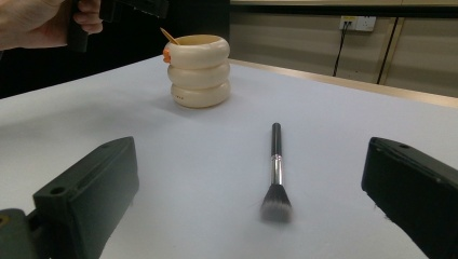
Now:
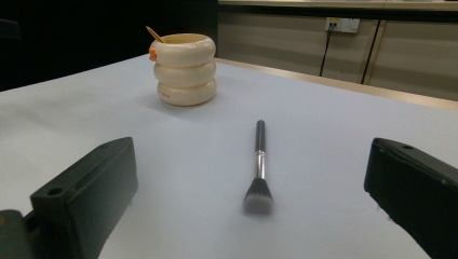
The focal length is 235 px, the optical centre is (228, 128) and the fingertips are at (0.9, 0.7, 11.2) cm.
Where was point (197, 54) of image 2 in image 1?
[211, 55]
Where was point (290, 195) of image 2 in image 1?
[308, 202]
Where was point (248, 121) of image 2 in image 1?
[264, 123]
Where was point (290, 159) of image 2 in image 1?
[307, 163]
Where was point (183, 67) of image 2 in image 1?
[197, 68]
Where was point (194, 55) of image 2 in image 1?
[209, 56]
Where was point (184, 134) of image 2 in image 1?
[197, 136]
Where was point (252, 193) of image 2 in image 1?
[270, 200]
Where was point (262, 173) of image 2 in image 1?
[280, 179]
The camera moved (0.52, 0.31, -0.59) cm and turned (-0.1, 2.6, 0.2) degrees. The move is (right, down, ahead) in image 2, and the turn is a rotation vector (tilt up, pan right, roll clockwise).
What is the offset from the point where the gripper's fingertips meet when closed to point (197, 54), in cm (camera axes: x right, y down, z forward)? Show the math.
Match in image 1: (211, 55)
Lens distortion: small
Without the rotation = (211, 55) rotated by (0.1, -2.6, -0.2) degrees = (200, 54)
Shift in x = 200 - 197 = 3 px, too small to triangulate
Estimated depth ~ 34.3 cm
Right of the camera = (x - centre x) * depth / focal length = (197 - 228) * 34.3 / 235 = -4.5 cm
Down from the camera = (y - centre y) * depth / focal length = (54 - 128) * 34.3 / 235 = -10.8 cm
From the fingertips = (right, down, depth) - fingertips = (-4.5, -10.8, 34.3) - (0.9, 0.7, 11.2) = (-5.4, -11.5, 23.1) cm
Between the fingers? no
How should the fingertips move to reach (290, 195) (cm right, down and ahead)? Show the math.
Match in image 1: (308, 202)
Lens distortion: small
Without the rotation = (308, 202) rotated by (0.1, -2.6, -0.2) degrees = (296, 200)
Shift in x = 296 - 290 = 6 px, too small to triangulate
Estimated depth ~ 21.9 cm
Right of the camera = (x - centre x) * depth / focal length = (290 - 228) * 21.9 / 235 = 5.8 cm
Down from the camera = (y - centre y) * depth / focal length = (195 - 128) * 21.9 / 235 = 6.2 cm
From the fingertips = (right, down, depth) - fingertips = (5.8, 6.2, 21.9) - (0.9, 0.7, 11.2) = (4.9, 5.5, 10.7) cm
Between the fingers? no
